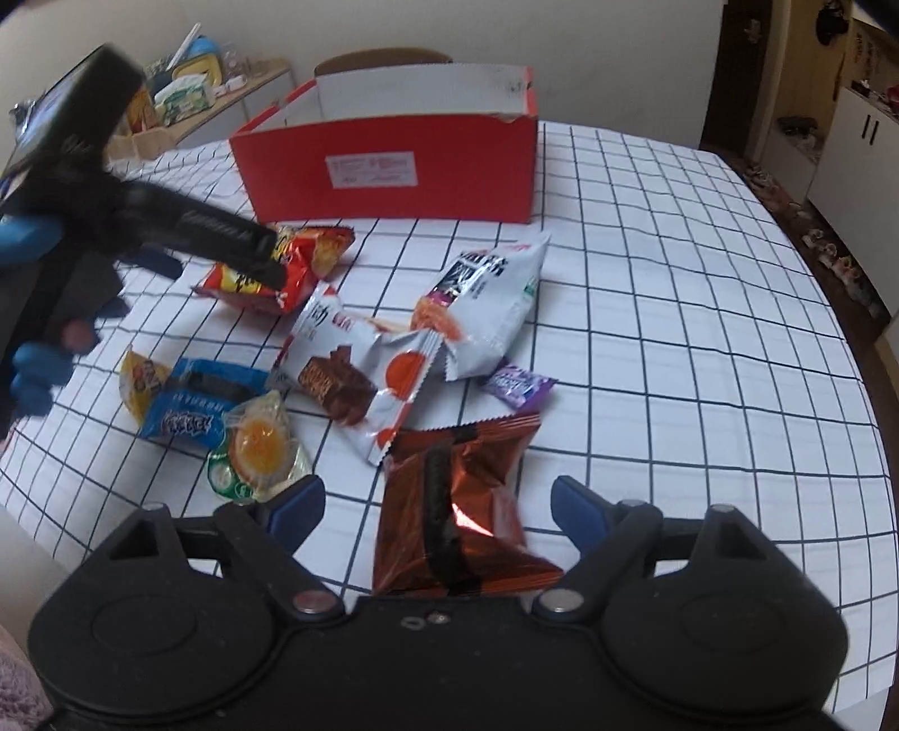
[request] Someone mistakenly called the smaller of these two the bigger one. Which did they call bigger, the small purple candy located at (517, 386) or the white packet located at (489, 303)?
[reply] The small purple candy.
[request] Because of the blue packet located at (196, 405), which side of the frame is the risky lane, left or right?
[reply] Left.
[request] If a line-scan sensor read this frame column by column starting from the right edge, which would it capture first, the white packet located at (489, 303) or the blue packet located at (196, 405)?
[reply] The white packet.
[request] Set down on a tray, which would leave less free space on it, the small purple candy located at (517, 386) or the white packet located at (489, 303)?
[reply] The white packet.
